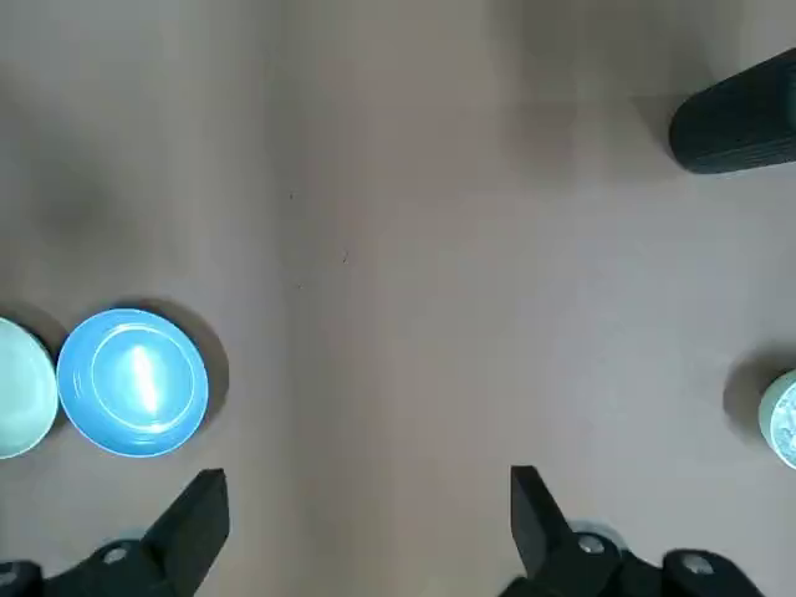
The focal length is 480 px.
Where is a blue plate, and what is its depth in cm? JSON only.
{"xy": [133, 391], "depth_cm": 63.9}
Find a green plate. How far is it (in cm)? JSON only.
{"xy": [29, 391], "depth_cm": 64.2}
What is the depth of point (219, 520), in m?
0.133
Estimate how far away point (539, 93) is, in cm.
56.6
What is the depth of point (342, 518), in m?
0.659
